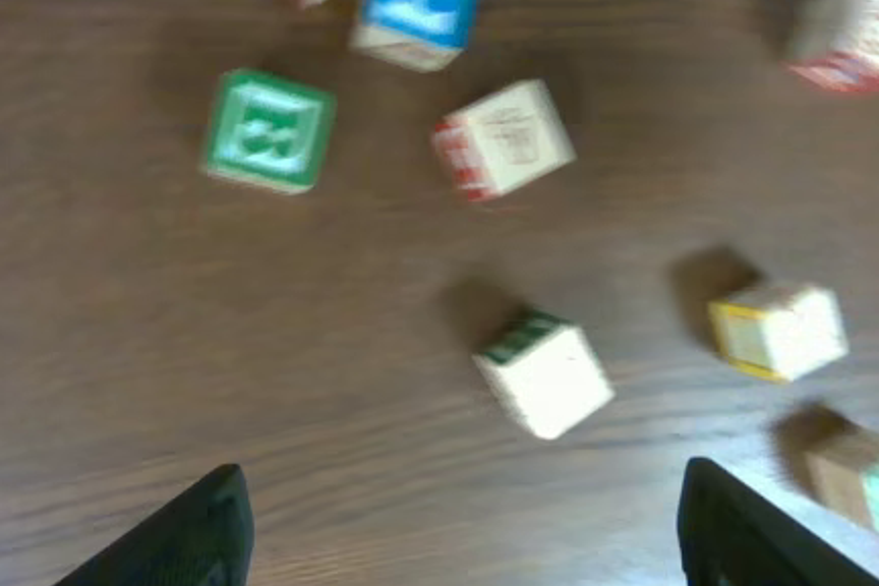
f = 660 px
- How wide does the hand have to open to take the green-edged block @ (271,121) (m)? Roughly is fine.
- 0.03 m
